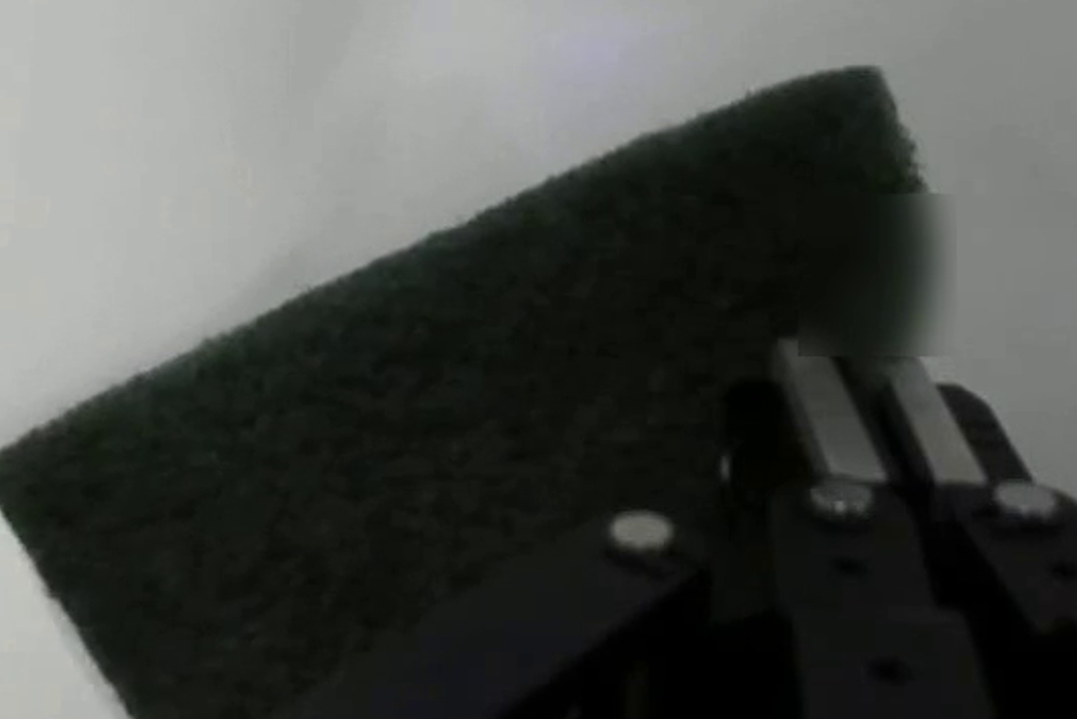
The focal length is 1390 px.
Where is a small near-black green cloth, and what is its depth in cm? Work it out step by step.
Position in the image: (463, 398)
Edge pixels: (69, 616), (917, 178)
Span in pixels = √((917 - 69)² + (616 - 178)²) = 954 px
Real span ≈ 11.8 cm
Distance = focal length × real span / span in pixels = 1390 × 11.8 / 954 = 17.2 cm
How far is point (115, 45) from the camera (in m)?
0.160
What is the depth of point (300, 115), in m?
0.170
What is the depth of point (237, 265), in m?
0.172
